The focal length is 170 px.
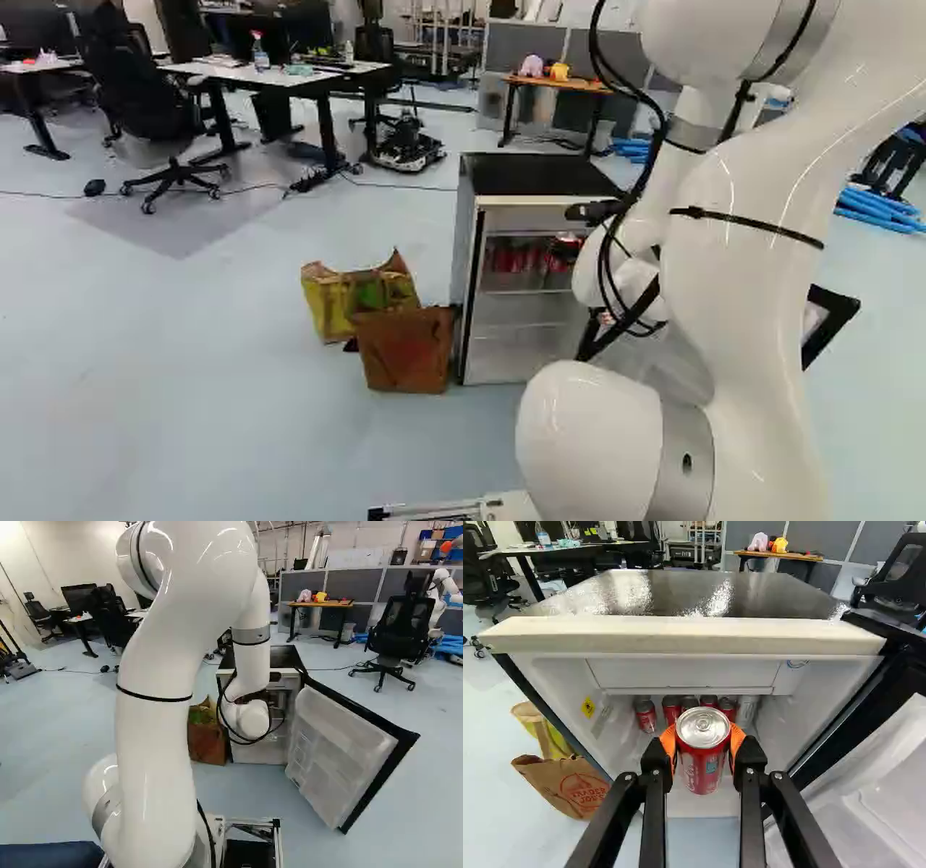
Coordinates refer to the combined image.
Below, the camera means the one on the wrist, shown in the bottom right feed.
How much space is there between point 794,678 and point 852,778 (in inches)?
7.01

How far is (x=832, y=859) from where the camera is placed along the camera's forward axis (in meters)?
0.076

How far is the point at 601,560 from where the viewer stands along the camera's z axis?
158.2 centimetres

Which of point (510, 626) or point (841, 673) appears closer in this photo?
point (510, 626)

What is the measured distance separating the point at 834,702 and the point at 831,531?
10.194 ft

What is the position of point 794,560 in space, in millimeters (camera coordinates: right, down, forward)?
(1249, -1930, 2320)

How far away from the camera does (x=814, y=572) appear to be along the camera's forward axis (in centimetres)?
238.7

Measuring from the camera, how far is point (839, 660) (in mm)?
200

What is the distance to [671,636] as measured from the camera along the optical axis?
174 mm

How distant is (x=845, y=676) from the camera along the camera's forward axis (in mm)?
231

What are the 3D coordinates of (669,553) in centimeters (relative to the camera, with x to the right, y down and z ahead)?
(-89.2, -397.9, 456.9)

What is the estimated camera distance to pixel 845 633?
0.613ft

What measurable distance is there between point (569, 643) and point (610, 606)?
89 mm

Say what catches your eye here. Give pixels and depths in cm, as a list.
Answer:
- red can (701, 770): 18.9 cm

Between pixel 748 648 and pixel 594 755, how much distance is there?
342mm

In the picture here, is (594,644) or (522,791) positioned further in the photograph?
(522,791)

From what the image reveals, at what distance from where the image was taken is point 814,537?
84.39 inches

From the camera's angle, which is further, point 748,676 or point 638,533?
point 638,533
